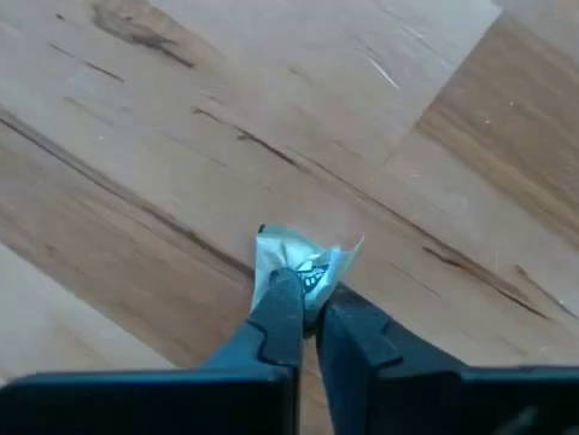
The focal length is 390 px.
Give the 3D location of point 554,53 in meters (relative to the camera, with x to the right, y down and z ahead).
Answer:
(0.060, -0.037, 0.090)

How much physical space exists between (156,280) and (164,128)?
0.046m

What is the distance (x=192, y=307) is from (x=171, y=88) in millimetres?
64

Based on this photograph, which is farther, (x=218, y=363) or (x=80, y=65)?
(x=80, y=65)

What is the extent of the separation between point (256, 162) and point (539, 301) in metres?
0.084

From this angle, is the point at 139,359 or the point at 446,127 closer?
the point at 446,127

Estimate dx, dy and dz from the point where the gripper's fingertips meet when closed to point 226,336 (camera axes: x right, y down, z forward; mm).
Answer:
(-26, 18, 11)

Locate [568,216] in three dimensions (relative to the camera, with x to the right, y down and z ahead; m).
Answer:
(0.069, 0.000, 0.099)

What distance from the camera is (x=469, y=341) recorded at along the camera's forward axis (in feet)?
0.363

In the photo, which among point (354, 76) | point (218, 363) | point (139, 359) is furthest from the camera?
point (139, 359)

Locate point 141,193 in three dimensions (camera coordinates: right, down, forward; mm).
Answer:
(-43, -7, 111)

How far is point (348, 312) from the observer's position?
0.080 meters

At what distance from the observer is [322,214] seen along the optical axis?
106mm

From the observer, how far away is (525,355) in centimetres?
11.0

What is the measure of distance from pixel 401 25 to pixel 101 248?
103mm

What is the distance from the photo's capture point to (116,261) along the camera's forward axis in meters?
0.118

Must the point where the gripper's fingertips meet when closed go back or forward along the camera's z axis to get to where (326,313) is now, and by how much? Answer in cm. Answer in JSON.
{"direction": "back", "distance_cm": 2.4}

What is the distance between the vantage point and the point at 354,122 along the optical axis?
9.9cm

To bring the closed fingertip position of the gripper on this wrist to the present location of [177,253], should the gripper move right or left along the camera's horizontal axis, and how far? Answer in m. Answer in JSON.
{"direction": "left", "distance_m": 0.039}

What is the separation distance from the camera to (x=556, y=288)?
0.104 metres

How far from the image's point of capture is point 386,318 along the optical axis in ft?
0.255

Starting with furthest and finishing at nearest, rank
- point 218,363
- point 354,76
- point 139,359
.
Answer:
point 139,359 → point 354,76 → point 218,363

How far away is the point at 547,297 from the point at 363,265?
0.158 feet

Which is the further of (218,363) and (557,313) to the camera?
(557,313)

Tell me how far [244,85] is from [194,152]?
0.022 metres

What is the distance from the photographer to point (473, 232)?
103 mm

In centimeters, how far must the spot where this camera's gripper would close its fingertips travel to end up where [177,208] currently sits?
4.4
